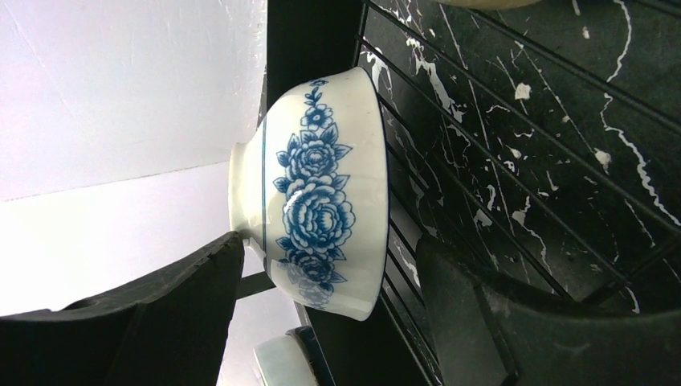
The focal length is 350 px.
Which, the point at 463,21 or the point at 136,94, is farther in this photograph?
the point at 136,94

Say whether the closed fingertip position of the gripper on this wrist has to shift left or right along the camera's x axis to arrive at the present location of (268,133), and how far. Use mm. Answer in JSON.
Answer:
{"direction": "left", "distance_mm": 22}

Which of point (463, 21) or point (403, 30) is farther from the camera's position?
point (403, 30)

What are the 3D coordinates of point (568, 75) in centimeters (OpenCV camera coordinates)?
(7.6, -3.9, 11.2)

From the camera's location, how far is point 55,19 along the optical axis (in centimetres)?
31.7

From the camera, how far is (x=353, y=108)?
0.12 metres

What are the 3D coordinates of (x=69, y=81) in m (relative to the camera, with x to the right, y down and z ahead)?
(-0.291, -0.126, 0.377)

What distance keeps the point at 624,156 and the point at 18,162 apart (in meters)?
0.62

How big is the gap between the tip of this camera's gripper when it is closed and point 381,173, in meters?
0.04

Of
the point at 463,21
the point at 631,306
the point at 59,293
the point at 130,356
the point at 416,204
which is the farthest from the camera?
the point at 59,293

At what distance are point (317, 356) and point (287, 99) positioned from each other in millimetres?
205

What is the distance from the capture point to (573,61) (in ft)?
0.36

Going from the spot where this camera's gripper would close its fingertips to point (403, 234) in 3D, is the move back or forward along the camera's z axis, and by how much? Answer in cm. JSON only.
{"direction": "forward", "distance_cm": 7.5}

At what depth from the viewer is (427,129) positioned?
18.1 cm

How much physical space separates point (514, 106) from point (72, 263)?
0.61m

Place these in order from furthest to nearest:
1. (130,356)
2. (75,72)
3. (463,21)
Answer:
(75,72), (463,21), (130,356)

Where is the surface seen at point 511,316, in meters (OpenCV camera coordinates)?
(0.036, 0.024, 0.070)

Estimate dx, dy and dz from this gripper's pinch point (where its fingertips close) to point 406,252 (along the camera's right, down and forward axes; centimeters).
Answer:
(5.0, 1.9, 7.6)

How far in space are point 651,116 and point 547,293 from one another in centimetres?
5.9

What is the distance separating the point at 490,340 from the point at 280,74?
175 mm

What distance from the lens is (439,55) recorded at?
16.0 cm

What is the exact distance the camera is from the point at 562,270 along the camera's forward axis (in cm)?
12.8

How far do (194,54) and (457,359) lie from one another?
1.389 feet

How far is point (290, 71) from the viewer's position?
0.674 feet

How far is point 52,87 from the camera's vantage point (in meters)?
0.38

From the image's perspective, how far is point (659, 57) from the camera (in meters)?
0.09

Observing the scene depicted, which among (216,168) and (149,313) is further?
(216,168)
